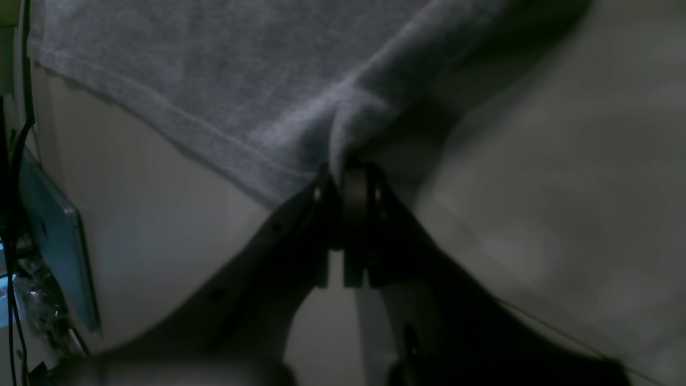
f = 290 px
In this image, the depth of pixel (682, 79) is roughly 6.1 cm.
